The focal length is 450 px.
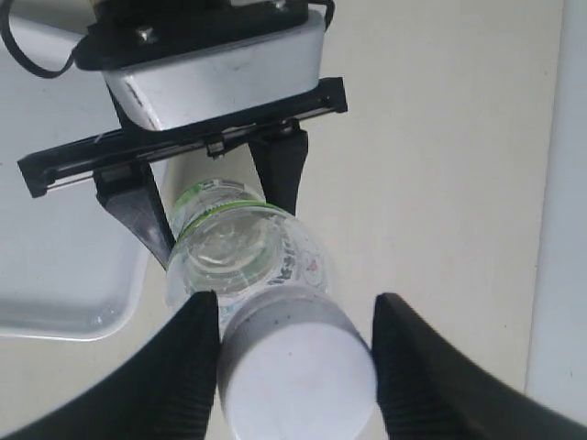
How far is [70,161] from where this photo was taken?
210mm

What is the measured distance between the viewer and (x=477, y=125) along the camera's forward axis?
41.6 cm

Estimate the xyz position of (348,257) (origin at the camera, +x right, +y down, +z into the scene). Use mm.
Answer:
(47, 46, 378)

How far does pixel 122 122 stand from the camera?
20.7cm

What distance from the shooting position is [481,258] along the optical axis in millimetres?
425

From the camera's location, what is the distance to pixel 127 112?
0.499 ft

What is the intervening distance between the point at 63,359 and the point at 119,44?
249 mm

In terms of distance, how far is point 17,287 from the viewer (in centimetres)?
29.6

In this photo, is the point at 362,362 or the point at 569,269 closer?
the point at 362,362

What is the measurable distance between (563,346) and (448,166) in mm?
192

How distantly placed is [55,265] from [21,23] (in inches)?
6.09

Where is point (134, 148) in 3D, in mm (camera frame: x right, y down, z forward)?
(-73, -25, 211)

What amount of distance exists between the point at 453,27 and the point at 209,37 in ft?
1.05

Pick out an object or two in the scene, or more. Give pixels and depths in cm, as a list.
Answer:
- cap (298, 372): 9.8 cm

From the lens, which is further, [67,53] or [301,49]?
[67,53]

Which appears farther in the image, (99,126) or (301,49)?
(99,126)

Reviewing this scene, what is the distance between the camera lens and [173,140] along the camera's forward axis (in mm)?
210

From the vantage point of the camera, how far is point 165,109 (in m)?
0.15
